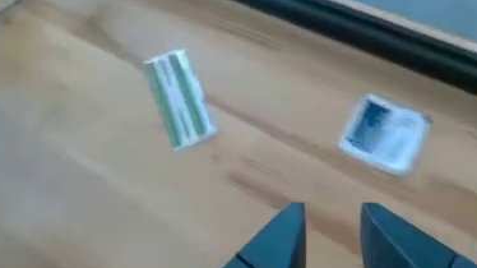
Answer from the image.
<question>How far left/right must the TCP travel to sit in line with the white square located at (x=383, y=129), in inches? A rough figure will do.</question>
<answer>right by 2 in</answer>
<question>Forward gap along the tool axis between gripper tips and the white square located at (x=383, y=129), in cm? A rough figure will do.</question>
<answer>roughly 19 cm</answer>
